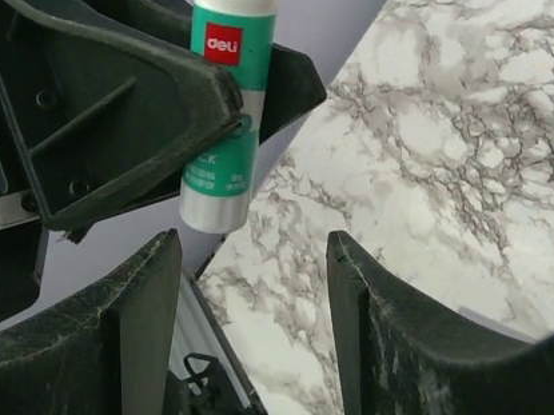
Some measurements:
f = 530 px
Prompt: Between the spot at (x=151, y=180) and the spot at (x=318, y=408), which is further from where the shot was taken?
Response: The spot at (x=318, y=408) is farther.

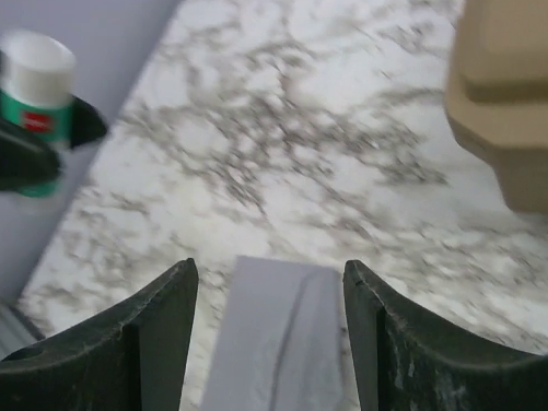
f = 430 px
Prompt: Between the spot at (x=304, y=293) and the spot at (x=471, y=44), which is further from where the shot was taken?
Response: The spot at (x=304, y=293) is farther.

